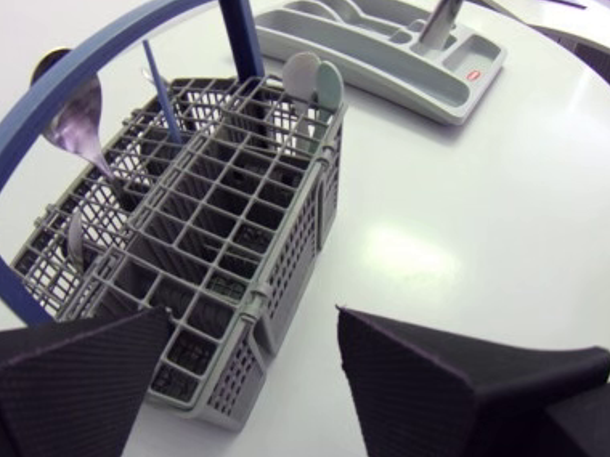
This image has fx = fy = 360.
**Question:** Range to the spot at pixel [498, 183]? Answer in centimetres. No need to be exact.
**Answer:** 36 centimeters.

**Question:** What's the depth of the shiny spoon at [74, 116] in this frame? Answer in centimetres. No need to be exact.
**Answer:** 15 centimeters.

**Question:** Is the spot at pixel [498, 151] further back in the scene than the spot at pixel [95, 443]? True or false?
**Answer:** True.

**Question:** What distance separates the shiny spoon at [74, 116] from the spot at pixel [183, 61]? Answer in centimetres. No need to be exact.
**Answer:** 45 centimeters.

